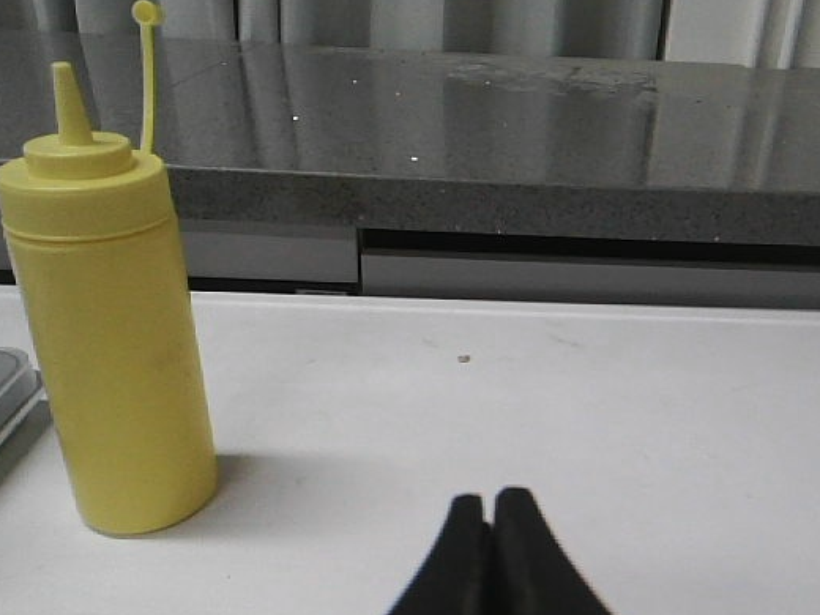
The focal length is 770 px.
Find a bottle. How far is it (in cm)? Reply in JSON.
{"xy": [90, 224], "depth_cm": 28.5}
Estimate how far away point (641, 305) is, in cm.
60.3
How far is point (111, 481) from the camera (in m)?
0.34
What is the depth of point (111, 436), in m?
0.32
